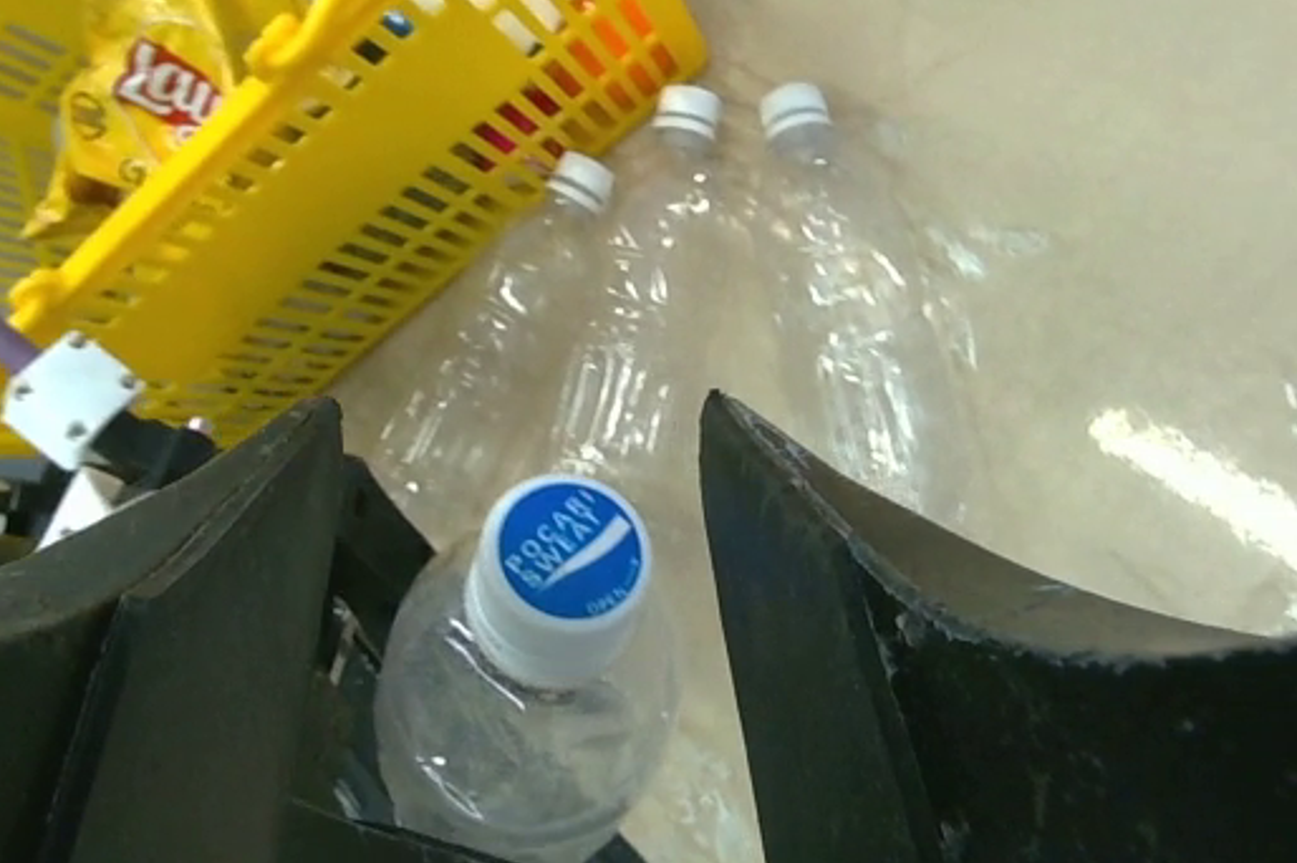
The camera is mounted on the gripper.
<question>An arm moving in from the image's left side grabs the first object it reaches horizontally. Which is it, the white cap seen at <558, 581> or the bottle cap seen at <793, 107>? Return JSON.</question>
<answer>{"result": "the white cap"}</answer>
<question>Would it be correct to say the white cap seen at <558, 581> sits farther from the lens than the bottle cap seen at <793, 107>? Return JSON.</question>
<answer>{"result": "no"}</answer>
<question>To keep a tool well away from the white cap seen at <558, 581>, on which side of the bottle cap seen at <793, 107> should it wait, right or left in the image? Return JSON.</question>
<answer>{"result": "right"}</answer>
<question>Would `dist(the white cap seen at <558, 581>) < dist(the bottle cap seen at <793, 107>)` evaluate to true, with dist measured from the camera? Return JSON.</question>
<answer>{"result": "yes"}</answer>
